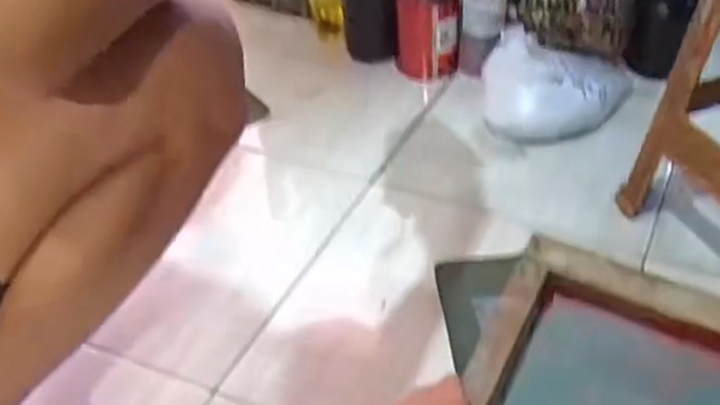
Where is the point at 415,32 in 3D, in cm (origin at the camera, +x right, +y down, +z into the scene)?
(10.0, -28.5, 127.2)

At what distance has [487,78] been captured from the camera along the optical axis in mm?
1170

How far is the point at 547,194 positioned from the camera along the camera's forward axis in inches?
41.32

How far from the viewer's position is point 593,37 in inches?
48.19

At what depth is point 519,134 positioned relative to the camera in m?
1.14

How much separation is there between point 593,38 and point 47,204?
971mm

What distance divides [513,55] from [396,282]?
455 millimetres

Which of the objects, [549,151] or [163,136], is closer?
[163,136]

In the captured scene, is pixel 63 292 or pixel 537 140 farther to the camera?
pixel 537 140

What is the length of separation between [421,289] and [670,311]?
1.254ft

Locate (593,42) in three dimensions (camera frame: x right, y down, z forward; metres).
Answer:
(0.397, -0.269, 1.227)

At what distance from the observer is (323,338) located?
0.88 meters

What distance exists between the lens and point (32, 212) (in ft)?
1.67

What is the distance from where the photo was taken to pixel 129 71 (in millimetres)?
475

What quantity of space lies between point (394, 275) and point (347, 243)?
0.292 feet

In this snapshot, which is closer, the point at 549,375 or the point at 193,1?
the point at 193,1

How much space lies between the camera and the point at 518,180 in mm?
1077

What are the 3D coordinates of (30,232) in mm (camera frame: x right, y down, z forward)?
(-212, 21, 511)

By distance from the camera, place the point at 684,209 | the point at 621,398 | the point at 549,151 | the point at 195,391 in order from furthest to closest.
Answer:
the point at 549,151
the point at 684,209
the point at 195,391
the point at 621,398

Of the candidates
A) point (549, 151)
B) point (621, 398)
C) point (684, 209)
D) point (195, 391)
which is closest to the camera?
point (621, 398)

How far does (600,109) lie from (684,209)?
0.745ft

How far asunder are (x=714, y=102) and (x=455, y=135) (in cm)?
43.0

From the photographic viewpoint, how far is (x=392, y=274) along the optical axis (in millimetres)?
935
